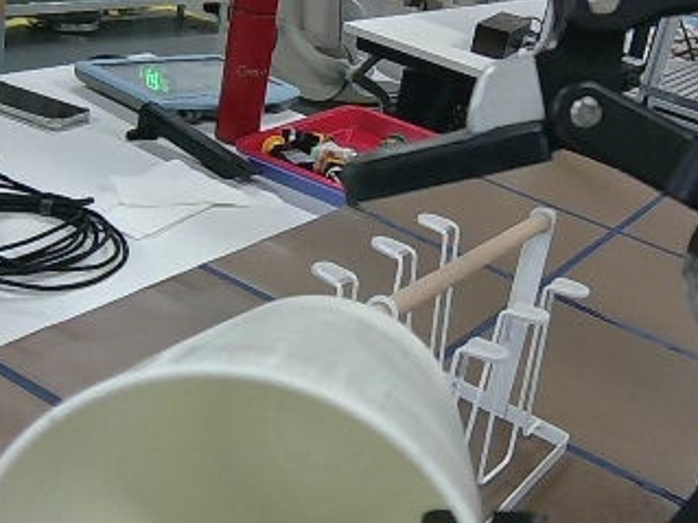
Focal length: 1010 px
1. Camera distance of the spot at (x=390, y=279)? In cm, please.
Estimated at 98.9 centimeters.
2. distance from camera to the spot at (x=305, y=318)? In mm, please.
Somewhere near 199 millimeters.
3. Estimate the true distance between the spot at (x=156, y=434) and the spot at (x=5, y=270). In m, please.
It comes to 0.866 meters.
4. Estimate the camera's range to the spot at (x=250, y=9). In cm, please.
Approximately 136.6 centimeters.
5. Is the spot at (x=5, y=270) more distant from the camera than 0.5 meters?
yes
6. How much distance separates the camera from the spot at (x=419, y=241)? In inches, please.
42.6 inches or so.
